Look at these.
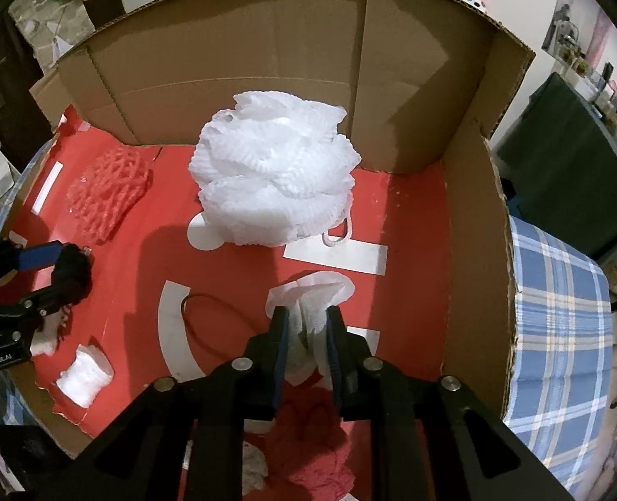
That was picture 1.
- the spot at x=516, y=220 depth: 175 mm
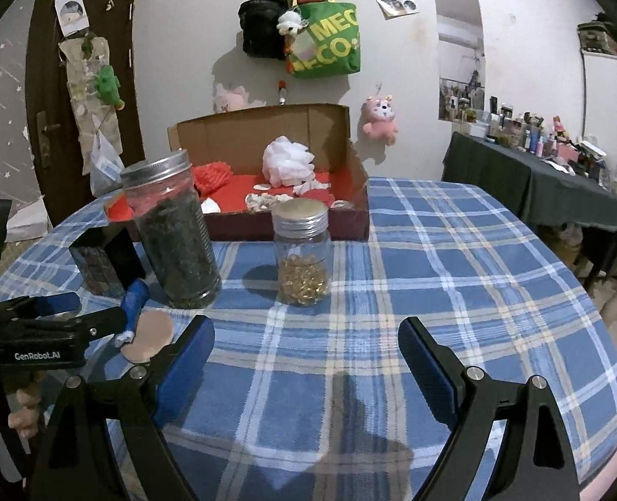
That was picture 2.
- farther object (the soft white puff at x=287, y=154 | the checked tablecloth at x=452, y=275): the soft white puff
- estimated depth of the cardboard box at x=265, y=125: 451 mm
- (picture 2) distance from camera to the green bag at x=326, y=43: 809 mm
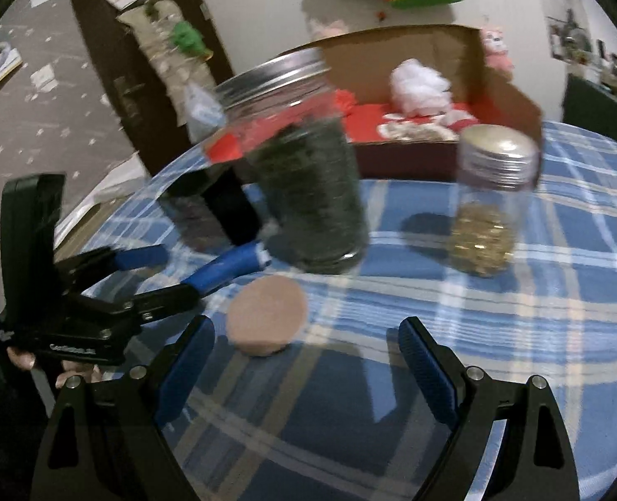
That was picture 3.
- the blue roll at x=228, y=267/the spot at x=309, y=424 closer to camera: the spot at x=309, y=424
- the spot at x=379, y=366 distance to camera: 113 mm
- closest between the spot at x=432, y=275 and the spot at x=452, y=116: the spot at x=432, y=275
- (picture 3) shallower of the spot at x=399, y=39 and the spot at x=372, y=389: the spot at x=372, y=389
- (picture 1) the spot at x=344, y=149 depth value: 130 mm
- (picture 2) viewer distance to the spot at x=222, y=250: 271 mm
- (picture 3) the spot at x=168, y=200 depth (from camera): 183 mm
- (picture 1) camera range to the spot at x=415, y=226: 159 mm
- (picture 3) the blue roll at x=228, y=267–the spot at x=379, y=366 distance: 116 mm
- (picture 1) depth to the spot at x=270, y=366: 77 mm
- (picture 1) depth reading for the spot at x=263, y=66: 124 mm
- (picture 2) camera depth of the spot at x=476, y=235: 281 mm
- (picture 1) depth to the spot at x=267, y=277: 154 mm
